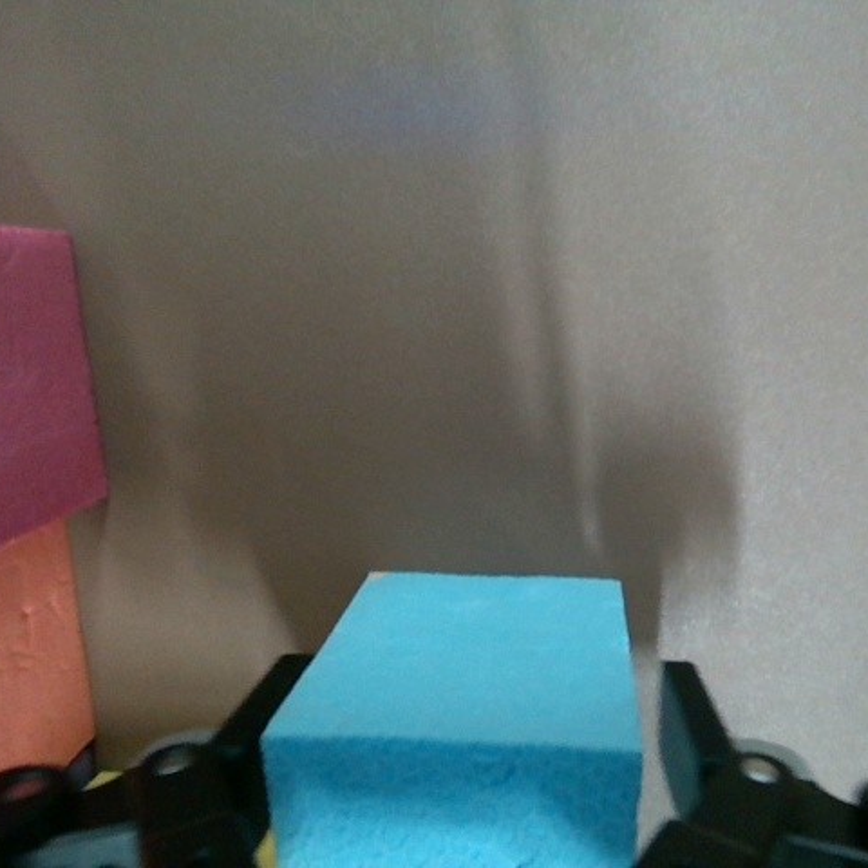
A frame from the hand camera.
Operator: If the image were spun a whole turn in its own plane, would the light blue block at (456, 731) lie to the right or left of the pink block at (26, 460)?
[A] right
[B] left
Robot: [A]
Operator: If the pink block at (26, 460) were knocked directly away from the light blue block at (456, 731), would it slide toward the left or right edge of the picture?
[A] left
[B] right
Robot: [A]
